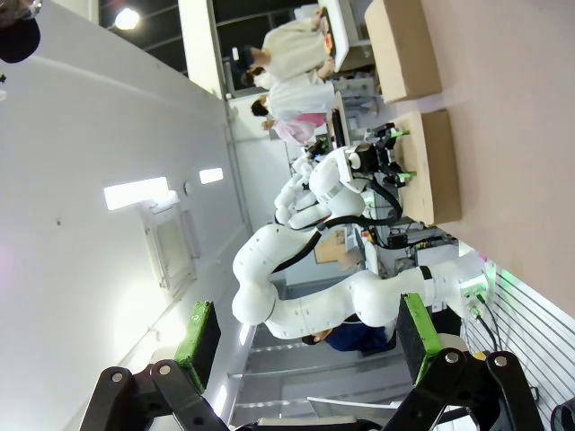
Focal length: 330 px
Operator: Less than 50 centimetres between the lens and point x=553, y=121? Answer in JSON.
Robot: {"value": true}
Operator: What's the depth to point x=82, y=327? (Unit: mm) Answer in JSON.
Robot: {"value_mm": 1580}
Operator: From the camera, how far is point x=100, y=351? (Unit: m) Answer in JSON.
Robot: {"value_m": 1.674}
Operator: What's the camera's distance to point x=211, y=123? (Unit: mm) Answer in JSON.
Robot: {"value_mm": 4584}
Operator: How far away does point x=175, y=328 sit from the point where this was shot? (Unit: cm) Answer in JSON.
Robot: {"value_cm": 260.6}
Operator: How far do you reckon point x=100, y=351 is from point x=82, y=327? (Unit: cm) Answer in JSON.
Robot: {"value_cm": 20.9}
